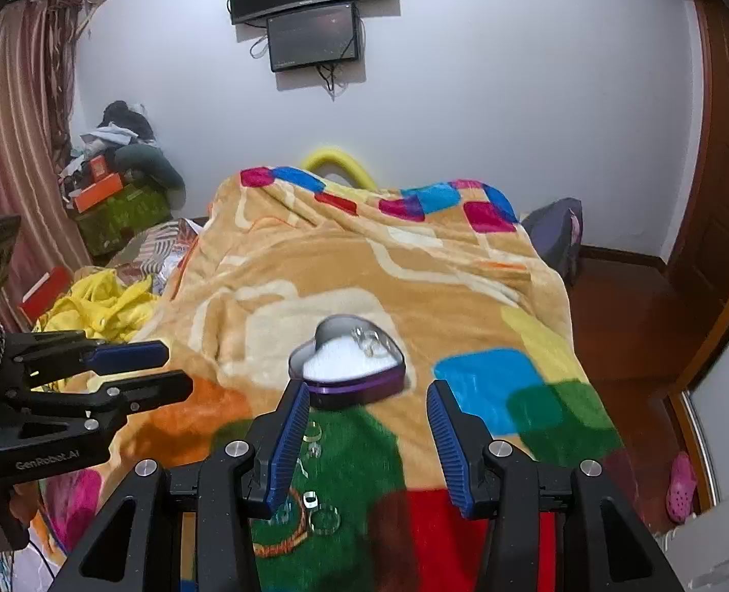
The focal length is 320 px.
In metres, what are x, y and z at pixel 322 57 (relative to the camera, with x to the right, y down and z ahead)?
(-0.174, -1.012, 1.048)

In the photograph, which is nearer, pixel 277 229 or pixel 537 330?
pixel 537 330

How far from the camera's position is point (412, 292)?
0.388 m

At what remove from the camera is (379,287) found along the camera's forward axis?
15.41 inches

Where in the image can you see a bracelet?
[301, 532]

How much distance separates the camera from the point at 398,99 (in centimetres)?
119.8

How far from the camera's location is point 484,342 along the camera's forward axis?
1.026ft

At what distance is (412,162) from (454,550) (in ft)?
4.821

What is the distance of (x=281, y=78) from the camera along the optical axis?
3.872ft

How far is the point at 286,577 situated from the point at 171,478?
0.479ft

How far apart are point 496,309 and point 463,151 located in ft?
3.940

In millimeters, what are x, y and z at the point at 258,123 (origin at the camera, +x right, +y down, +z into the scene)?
(-518, -855, 1328)

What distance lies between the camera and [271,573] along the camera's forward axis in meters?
0.135

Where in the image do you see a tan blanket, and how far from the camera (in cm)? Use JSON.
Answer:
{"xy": [425, 279], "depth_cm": 40.5}

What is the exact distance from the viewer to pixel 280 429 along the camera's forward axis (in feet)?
0.280

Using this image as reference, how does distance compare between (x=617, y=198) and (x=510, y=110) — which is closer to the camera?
(x=510, y=110)

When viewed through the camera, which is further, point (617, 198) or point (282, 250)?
point (617, 198)

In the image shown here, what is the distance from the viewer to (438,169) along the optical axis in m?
1.375

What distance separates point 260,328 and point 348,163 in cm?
122.7
